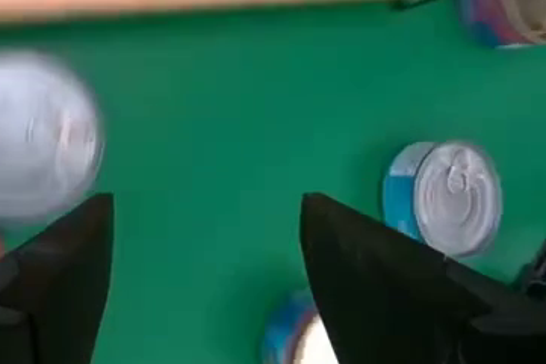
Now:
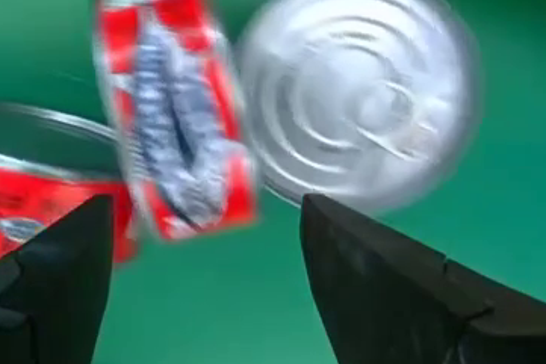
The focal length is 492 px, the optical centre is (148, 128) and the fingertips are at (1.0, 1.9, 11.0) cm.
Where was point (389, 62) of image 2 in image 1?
[32, 101]
